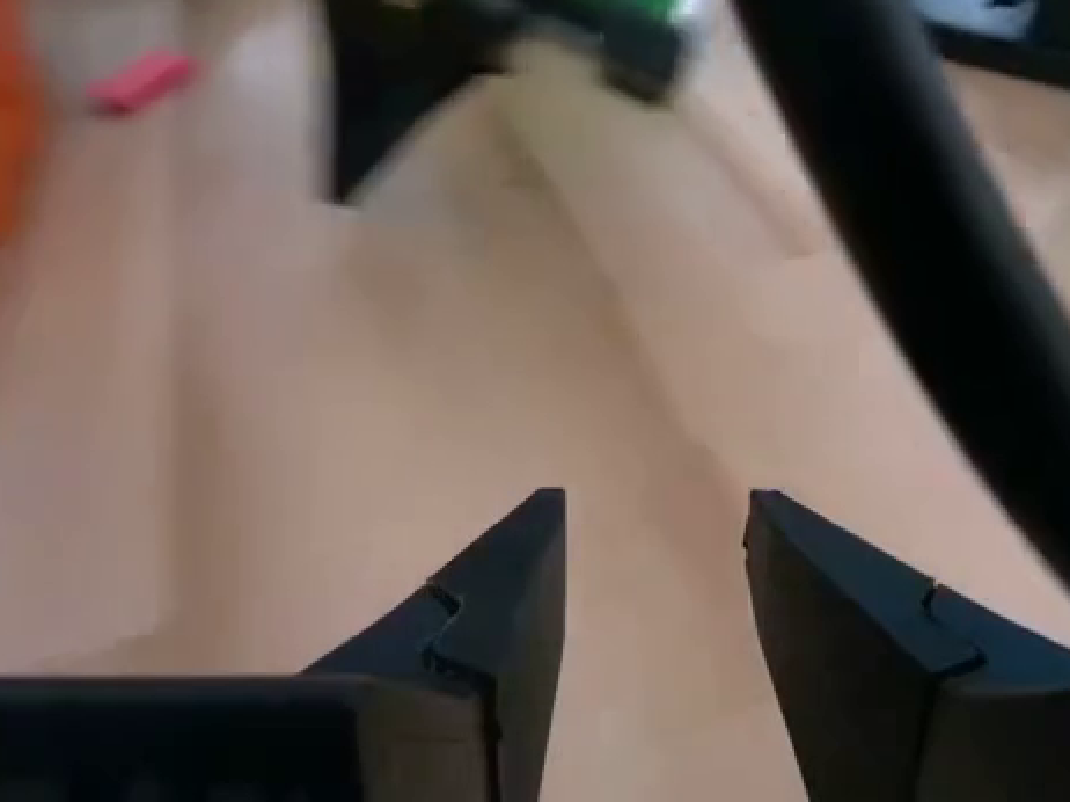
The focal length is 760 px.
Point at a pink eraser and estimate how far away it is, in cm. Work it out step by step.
Position in the image: (160, 70)
Endpoints: (97, 106), (184, 58)
Size in the image = sqrt((184 - 97)^2 + (106 - 58)^2) = 99 px
Actual size: about 4.6 cm
Depth = focal length * actual size / size in the image = 760 * 4.6 / 99 = 35.3 cm
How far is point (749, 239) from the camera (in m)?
0.28
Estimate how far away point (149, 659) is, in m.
0.17
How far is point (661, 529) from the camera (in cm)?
19.6
